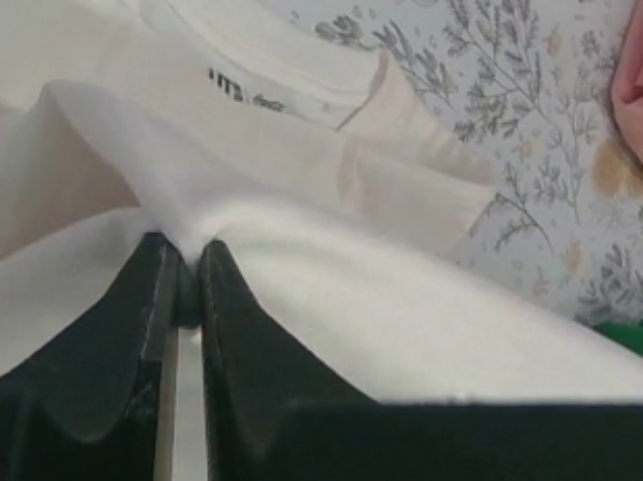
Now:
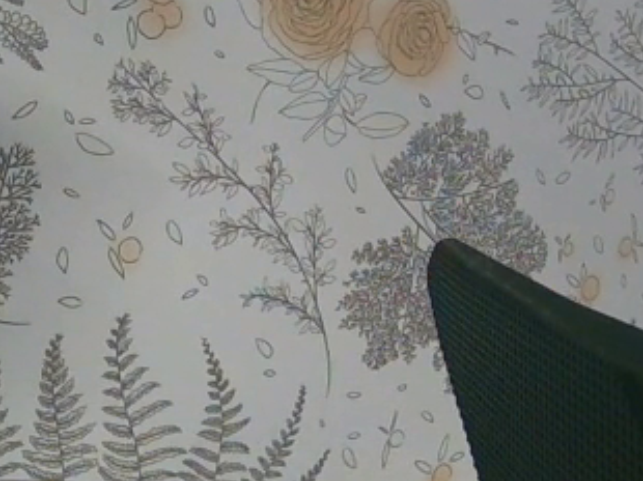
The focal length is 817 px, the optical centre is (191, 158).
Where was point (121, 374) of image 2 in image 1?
out of view
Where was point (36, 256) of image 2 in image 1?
out of view
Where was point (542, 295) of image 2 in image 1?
on the gripper
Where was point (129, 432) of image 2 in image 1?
out of view
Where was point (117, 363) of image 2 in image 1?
out of view
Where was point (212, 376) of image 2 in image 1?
out of view
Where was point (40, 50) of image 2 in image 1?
out of view
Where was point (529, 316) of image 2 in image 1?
on the gripper
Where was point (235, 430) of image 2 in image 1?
out of view
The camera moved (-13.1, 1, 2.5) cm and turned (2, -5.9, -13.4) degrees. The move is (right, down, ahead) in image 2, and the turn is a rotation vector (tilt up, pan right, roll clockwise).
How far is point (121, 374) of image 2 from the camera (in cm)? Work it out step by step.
Same point in image 1: out of view, so can't triangulate
Depth ≈ 23.2 cm
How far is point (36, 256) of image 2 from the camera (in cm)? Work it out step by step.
Same point in image 1: out of view, so can't triangulate
Depth ≈ 21.4 cm
